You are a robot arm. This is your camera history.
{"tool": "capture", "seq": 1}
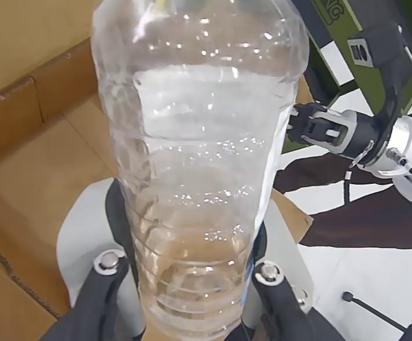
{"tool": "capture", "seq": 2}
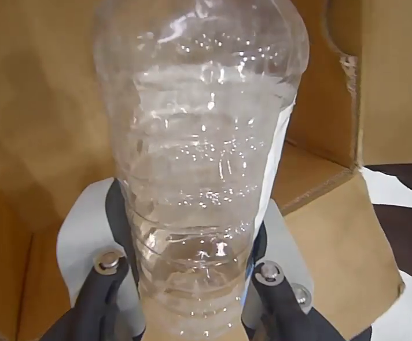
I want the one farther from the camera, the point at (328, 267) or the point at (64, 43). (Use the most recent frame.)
The point at (64, 43) is further away.

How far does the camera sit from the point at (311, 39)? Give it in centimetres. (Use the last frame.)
The depth is 21.8cm.

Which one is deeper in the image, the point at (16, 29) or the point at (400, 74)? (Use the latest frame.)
The point at (16, 29) sits farther back.

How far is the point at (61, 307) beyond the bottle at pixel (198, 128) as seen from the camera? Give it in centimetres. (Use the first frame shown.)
18.1cm, approximately.

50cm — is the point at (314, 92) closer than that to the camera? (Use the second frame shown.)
yes

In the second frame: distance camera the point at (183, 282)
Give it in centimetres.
10.1cm, roughly.

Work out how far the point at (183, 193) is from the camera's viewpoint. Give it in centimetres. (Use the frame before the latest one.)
The camera is 8.2cm from the point at (183, 193).

